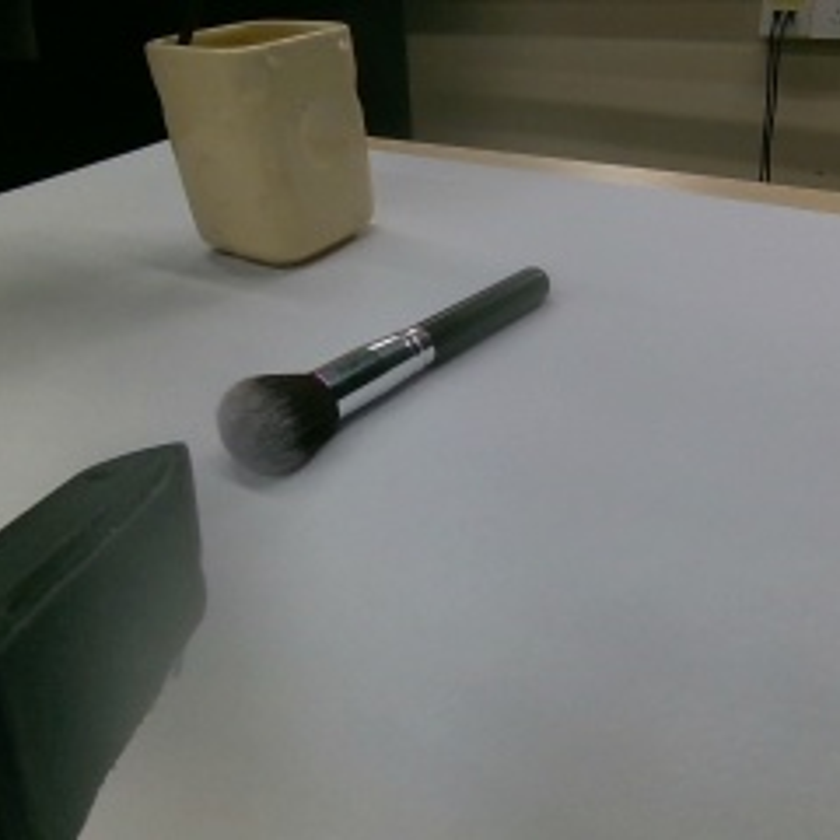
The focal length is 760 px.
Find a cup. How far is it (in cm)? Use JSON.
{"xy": [257, 85], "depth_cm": 35.0}
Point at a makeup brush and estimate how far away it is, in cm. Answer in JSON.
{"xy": [281, 411], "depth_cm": 25.1}
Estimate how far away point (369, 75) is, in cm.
120.8
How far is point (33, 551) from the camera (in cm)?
6.5
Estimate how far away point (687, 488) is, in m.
0.24
